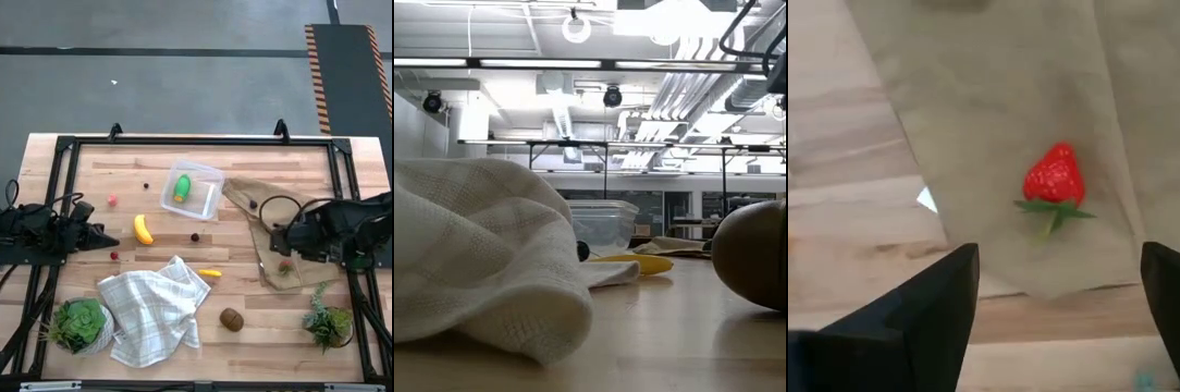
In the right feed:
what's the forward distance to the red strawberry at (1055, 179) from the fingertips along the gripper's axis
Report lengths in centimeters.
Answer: 7.2 centimeters.
